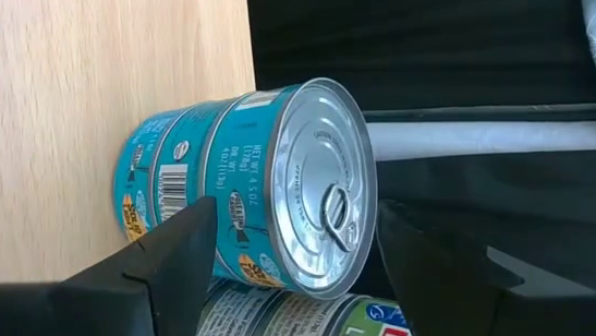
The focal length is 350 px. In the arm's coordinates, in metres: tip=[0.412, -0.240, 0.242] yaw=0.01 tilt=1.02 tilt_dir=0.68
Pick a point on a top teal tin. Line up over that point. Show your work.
Top teal tin: at (288, 189)
Where the gripper would land: (283, 211)
Error right in the image ≈ 0.003 m
Error up in the image ≈ 0.008 m
Image right, in the arm's axes = (cos(yaw), sin(yaw)) = (cos(0.01), sin(0.01)) = (1.000, 0.010)
Image up, in the arm's axes = (-sin(yaw), cos(yaw)) = (-0.010, 1.000)
Move = error right × image right + error up × image up = 0.003 × (1.000, 0.010) + 0.008 × (-0.010, 1.000) = (0.003, 0.008) m
New position = tip + move = (0.412, -0.240) + (0.003, 0.008) = (0.415, -0.232) m
Length of the move = √(0.003² + 0.008²) = 0.009 m
Already lined up (within 0.02 m)? 0.009 < 0.02, so yes
